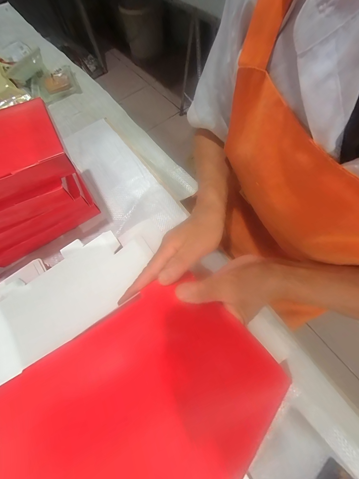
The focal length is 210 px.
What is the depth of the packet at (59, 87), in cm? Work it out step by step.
Endpoints: (31, 92), (76, 77)
Physical size ~ 12.6 cm
Apparent size = sqrt((76 - 31)**2 + (92 - 77)**2) = 47 px
Distance = focal length * physical size / apparent size = 210 * 12.6 / 47 = 56.3 cm
